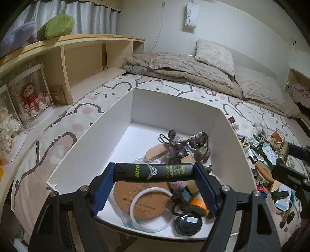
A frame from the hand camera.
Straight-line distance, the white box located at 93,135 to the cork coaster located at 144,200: 13.2cm.
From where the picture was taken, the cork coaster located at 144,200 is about 17.3cm away.
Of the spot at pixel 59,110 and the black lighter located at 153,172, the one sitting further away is the spot at pixel 59,110.
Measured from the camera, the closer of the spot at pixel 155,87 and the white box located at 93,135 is the white box located at 93,135.
